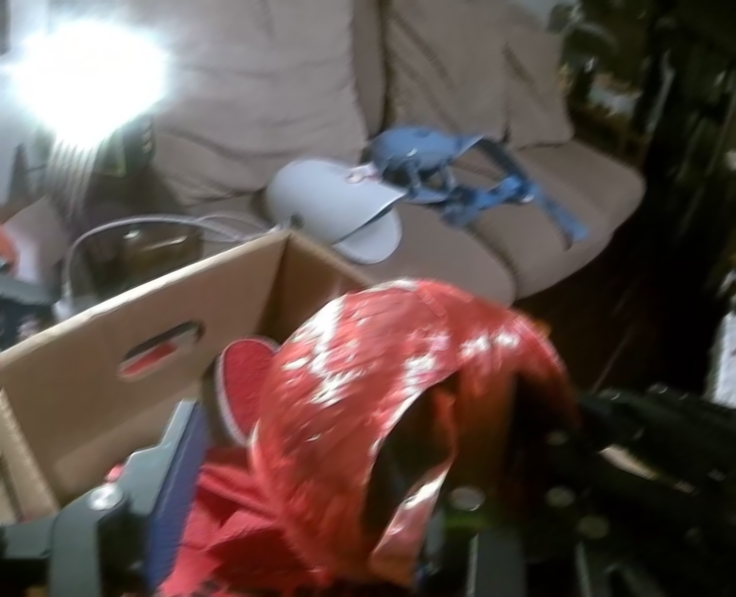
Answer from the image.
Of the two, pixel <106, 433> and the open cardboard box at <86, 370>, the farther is pixel <106, 433>.
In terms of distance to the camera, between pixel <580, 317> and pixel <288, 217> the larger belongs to pixel <580, 317>.
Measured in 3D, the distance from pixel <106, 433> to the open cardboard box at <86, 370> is 67 mm.
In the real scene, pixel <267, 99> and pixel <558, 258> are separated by 672 mm, point to point.
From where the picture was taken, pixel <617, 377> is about 1246 mm away.
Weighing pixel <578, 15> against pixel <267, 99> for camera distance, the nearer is pixel <267, 99>.
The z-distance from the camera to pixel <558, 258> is 903 mm.
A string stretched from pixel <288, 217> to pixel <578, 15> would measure 2368 mm.
